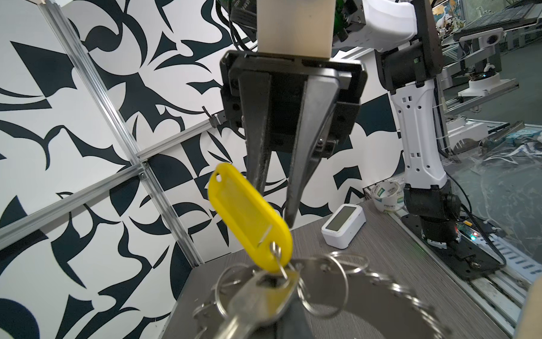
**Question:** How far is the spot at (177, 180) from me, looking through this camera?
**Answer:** ~77.1 cm

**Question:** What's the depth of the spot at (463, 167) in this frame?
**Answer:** ~63.1 cm

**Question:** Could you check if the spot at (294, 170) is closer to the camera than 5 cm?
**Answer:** no

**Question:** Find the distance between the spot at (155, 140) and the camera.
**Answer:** ~72.9 cm

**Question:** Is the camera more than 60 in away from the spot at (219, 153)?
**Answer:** no

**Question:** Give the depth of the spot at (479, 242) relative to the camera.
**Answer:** ~42.3 cm

